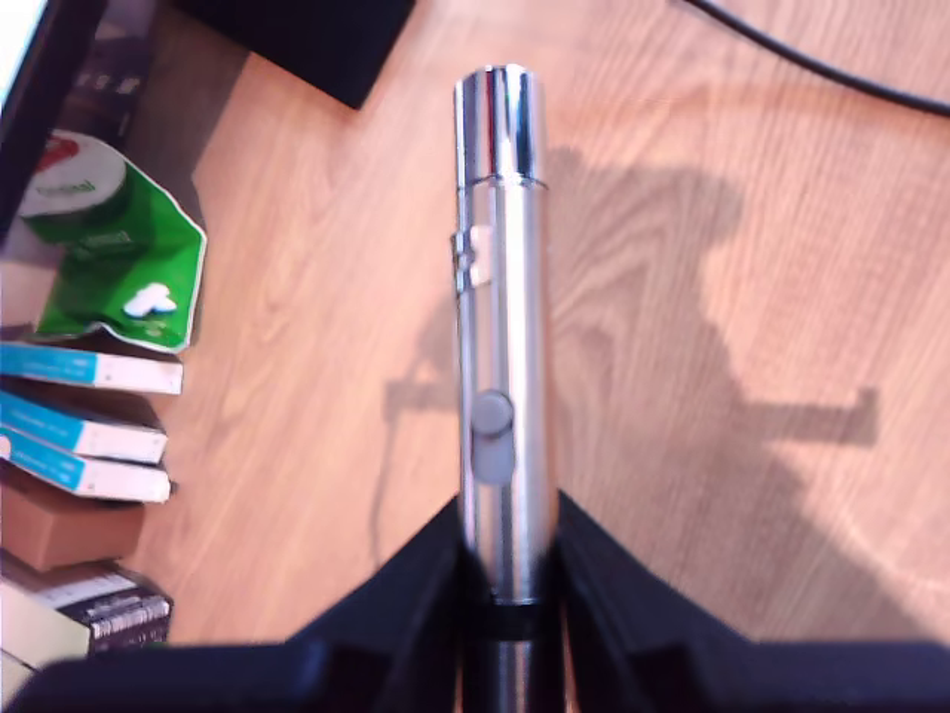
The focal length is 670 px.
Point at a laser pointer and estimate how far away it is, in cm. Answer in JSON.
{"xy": [503, 297], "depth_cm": 10.5}
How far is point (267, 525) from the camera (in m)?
0.341
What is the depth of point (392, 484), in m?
0.313
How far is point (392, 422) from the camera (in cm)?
31.5
